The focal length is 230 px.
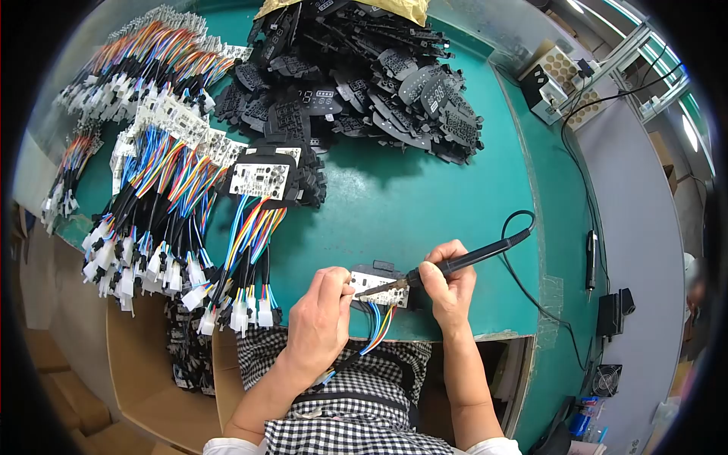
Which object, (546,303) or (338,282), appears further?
(546,303)

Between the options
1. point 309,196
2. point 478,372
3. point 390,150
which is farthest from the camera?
point 390,150

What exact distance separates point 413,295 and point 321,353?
0.149 meters

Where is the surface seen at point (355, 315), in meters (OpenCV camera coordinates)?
(-0.015, 0.103, 0.293)

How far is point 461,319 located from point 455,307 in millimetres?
28

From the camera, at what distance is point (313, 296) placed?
220mm

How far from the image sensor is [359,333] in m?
0.287

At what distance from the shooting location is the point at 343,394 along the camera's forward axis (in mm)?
317

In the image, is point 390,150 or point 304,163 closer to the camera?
point 304,163

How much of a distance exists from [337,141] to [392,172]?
102mm

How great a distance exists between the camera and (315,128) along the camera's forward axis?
1.133ft

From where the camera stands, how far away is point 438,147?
0.391 m

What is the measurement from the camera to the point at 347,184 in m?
0.333

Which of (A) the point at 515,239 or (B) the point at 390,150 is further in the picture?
(B) the point at 390,150

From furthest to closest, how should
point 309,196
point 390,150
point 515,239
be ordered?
point 390,150
point 309,196
point 515,239

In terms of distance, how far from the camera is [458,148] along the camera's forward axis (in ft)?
1.327

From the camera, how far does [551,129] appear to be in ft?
2.035

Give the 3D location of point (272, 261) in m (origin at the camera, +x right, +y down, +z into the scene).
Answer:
(-0.119, 0.031, 0.277)

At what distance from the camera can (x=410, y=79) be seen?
1.016 ft

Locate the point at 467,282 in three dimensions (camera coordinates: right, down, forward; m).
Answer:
(0.111, 0.051, 0.236)

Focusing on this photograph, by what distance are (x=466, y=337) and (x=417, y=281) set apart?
11.5 cm

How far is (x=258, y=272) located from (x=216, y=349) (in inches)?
13.92

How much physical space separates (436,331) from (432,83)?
0.392 metres
